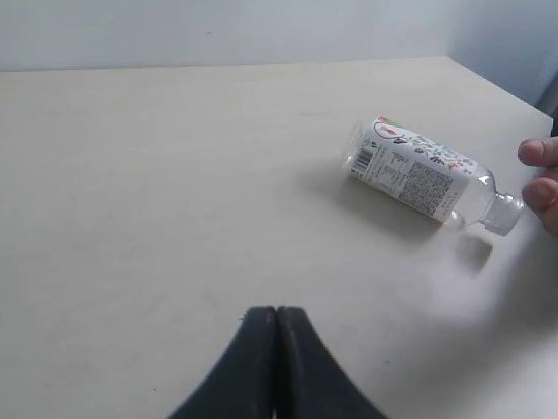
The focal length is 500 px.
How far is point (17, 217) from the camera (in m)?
0.376
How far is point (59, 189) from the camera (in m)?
0.410
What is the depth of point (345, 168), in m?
0.549
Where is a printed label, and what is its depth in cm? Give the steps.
Location: (416, 170)
Edge pixels: (362, 143), (462, 193)
Apparent size = √((462 − 362)² + (193 − 143)²) = 112 px
True size ≈ 10.7 cm
Depth = focal length × true size / apparent size = 500 × 10.7 / 112 = 47.8 cm
